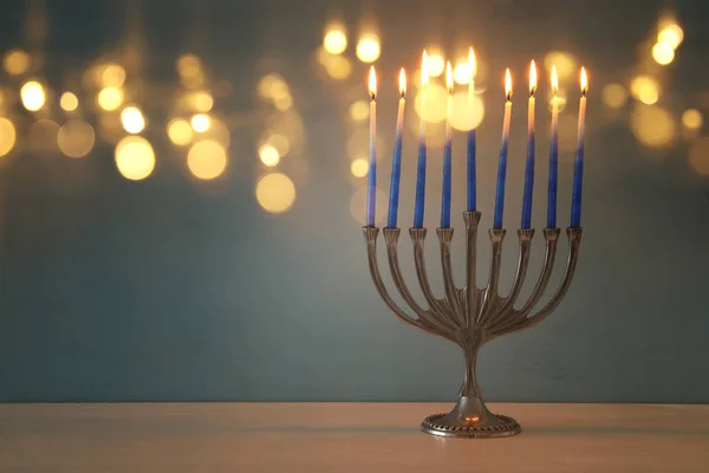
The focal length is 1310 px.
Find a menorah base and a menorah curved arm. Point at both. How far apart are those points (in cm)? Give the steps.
Menorah base: pixel (470, 422), depth ≈ 94.0 cm
Menorah curved arm: pixel (381, 284), depth ≈ 96.9 cm
Gap in the image plane ≈ 11.7 cm
Depth gap = 96.9 - 94.0 = 2.9 cm
Total distance = √(gap in the image plane² + depth gap²) = √(11.7² + 2.9²) = 12.1 cm
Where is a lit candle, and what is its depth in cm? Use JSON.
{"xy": [421, 148], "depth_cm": 94.7}
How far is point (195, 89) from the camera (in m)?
1.10
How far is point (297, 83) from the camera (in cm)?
109.6
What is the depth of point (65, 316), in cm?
109.9
